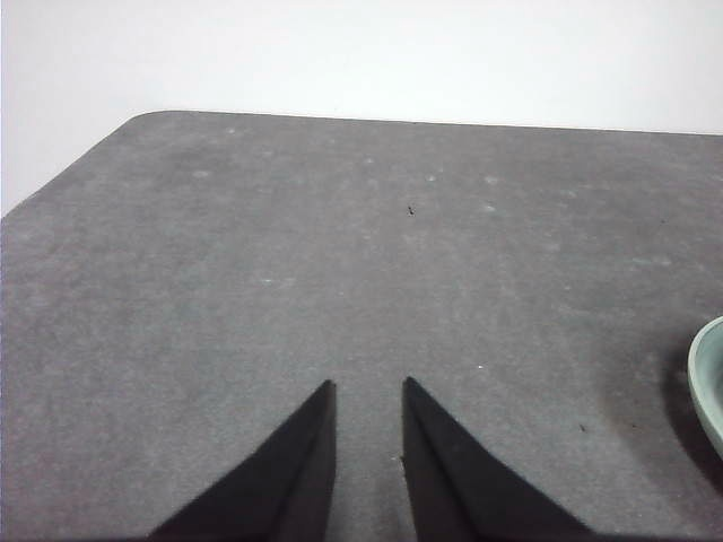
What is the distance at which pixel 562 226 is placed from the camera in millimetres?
465

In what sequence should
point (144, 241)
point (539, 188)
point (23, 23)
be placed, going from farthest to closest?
point (23, 23) → point (539, 188) → point (144, 241)

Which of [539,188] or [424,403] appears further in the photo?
[539,188]

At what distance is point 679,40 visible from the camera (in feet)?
2.163

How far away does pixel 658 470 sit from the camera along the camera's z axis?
248 millimetres

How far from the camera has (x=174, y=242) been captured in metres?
0.407

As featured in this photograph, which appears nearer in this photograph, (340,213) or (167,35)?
(340,213)

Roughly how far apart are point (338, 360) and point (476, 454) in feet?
0.717

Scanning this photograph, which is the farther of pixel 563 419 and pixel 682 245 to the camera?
pixel 682 245

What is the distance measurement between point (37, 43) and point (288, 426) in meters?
0.740

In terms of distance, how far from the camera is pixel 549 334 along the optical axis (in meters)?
0.331

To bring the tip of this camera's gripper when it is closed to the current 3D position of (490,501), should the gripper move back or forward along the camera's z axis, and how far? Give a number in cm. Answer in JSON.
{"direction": "back", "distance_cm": 5.0}

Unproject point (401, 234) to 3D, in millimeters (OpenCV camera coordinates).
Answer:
(27, -32, 437)

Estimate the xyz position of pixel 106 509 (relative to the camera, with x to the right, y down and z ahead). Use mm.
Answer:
(-111, 101, 218)

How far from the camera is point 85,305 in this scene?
334 mm

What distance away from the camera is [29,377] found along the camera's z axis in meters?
0.279

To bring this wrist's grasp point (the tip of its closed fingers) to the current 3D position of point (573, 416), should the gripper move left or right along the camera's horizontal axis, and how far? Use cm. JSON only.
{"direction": "right", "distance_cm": 10.7}

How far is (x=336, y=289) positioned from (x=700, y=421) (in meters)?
0.225

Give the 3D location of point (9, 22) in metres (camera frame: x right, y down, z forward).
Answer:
(-0.439, -0.305, 0.620)

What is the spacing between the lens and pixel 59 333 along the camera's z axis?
30.9cm

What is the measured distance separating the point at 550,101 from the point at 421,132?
18.6cm

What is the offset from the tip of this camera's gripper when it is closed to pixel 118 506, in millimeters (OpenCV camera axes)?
(-108, 70, 96)

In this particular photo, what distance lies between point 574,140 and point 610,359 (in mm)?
444

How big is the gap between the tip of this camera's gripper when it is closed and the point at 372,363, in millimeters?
180

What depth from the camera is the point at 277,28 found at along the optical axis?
0.642 m

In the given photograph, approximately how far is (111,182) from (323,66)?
313mm

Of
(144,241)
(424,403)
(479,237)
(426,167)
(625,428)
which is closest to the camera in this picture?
(424,403)
